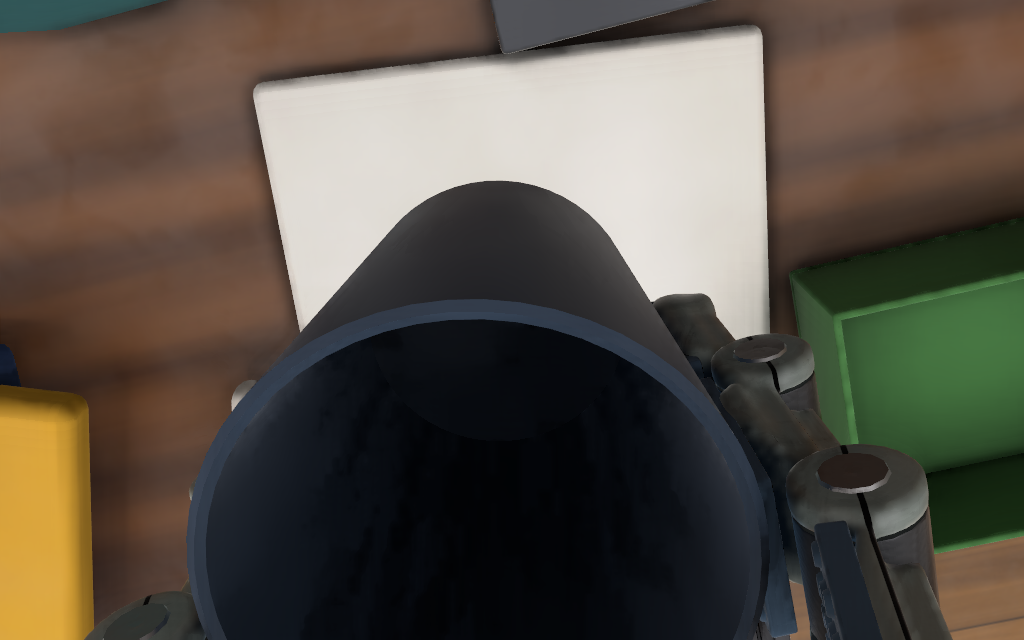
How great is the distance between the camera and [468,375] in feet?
0.642

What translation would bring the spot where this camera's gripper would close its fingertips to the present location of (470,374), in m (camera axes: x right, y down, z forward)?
(-0.009, -0.010, 0.025)

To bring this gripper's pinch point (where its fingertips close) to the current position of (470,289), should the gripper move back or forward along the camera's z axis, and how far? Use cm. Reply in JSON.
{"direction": "back", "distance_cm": 7.0}

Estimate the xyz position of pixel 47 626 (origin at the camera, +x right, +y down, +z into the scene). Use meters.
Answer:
(-0.174, 0.114, 0.344)

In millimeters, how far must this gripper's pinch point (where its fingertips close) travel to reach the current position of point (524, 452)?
25

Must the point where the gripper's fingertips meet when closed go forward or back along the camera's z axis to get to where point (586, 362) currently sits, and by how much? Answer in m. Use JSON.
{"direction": "forward", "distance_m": 0.024}

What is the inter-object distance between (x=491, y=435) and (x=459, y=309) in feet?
0.351

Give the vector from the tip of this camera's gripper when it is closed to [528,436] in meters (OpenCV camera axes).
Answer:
(0.004, 0.004, 0.029)

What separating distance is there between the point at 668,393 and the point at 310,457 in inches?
2.32

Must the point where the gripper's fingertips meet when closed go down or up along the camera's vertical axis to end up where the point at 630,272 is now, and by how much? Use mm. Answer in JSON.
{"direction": "up", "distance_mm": 29}

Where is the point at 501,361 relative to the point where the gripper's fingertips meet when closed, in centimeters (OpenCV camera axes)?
(-0.2, -1.3, 2.4)

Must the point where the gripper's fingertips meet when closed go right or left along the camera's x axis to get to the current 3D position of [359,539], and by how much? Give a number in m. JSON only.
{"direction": "left", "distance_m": 0.025}

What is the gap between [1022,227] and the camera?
0.369 m

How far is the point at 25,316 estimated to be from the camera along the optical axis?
0.400 metres

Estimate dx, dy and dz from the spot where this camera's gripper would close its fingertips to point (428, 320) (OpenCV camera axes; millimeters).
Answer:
(-9, -21, -74)

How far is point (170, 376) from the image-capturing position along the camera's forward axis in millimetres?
408

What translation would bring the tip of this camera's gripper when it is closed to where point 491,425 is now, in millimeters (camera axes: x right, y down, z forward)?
(-4, 2, 29)

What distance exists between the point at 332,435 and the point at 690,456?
0.205 feet

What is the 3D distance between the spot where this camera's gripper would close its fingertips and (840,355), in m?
0.207

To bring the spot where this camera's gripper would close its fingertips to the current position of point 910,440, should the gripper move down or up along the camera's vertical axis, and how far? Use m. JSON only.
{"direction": "down", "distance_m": 0.032}
